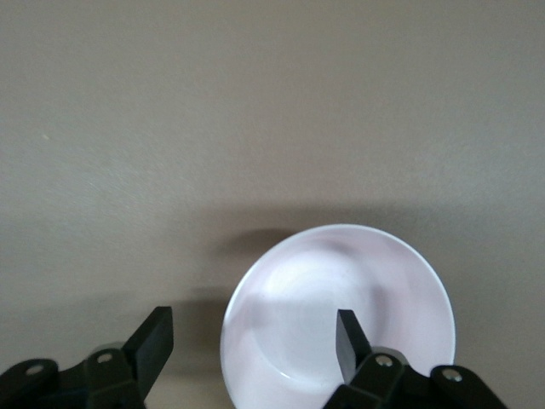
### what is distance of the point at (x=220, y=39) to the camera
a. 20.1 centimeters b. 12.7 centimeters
a.

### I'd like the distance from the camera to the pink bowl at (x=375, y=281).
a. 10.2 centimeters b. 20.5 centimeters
b.

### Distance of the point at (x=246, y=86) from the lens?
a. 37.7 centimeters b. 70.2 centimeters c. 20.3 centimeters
c.

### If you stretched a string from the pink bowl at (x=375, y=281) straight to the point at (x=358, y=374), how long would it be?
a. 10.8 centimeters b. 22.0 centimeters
a.

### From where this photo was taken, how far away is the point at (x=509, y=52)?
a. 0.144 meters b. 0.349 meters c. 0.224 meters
c.

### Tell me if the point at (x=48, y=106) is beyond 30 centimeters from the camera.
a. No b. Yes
a.

